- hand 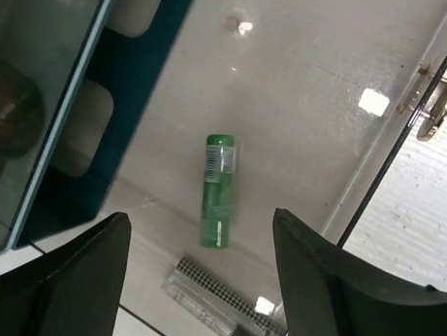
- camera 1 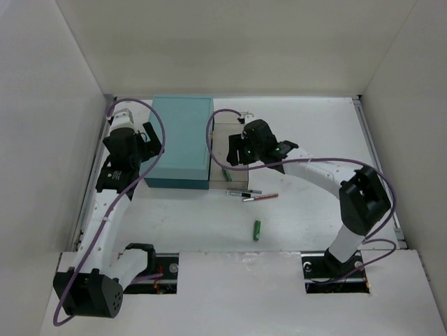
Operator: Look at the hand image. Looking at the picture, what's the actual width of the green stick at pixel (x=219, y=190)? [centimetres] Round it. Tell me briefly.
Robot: Around 2 cm across.
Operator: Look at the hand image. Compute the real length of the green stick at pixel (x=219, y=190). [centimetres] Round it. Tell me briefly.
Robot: I'd put the green stick at pixel (x=219, y=190) at 7 cm.
